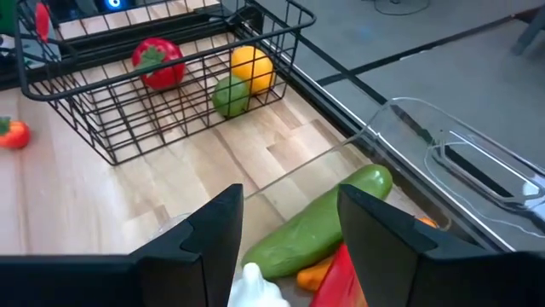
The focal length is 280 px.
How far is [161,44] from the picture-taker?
0.366m

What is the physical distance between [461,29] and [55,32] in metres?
3.039

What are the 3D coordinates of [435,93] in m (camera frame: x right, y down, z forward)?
(1.100, -0.383, 1.839)

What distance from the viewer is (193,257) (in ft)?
0.183

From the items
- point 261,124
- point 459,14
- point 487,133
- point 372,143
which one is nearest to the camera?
point 372,143

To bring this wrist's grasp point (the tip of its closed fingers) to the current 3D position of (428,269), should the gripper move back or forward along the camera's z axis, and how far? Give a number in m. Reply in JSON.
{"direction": "back", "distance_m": 0.050}

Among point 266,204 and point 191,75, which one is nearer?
point 266,204

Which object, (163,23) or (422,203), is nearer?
(422,203)

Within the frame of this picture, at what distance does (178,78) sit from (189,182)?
16.2cm

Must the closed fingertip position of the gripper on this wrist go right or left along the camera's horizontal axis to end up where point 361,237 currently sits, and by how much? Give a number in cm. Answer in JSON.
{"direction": "right", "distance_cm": 1.8}

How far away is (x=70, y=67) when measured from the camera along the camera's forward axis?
16.62 inches

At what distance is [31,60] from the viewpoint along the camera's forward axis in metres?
0.401

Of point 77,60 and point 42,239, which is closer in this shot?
point 42,239

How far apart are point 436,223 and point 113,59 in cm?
50.6

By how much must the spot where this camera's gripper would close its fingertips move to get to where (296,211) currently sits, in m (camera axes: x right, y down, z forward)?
(0.016, 0.044, 0.178)

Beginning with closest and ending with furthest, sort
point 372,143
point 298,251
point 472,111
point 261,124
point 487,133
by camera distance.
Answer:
point 298,251
point 372,143
point 261,124
point 487,133
point 472,111

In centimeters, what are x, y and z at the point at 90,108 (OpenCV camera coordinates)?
(-25.0, -5.8, 38.0)

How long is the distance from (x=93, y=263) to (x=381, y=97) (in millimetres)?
1915

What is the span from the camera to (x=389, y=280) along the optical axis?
0.242 ft

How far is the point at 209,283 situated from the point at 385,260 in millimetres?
47

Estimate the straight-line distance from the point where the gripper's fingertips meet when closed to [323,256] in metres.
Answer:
0.139

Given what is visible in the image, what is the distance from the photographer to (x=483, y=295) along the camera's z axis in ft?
0.152

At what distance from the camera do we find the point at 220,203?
0.086 meters

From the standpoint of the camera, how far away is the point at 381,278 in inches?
3.04

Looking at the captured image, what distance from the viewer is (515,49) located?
2275 mm

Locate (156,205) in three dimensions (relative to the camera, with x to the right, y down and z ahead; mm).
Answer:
(-119, 56, 286)

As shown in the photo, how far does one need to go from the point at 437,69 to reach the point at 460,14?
1165mm
